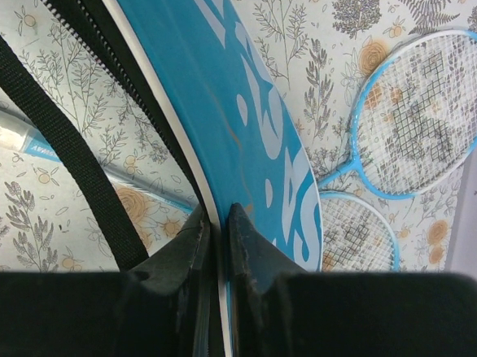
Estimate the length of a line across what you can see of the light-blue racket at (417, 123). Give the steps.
Physical span ≈ 22.1 cm
Edges: (384, 196), (460, 31)
Span in the image = √((460 − 384)² + (196 − 31)²) = 182 px
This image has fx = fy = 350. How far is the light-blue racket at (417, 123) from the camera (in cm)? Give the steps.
Distance = focal length × physical span / span in the image = 350 × 22.1 / 182 = 42.5 cm
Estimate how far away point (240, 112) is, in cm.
17.3
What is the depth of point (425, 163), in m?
0.467
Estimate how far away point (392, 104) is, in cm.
41.7
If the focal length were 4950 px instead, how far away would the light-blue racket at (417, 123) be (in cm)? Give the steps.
Distance = focal length × physical span / span in the image = 4950 × 22.1 / 182 = 601.1 cm
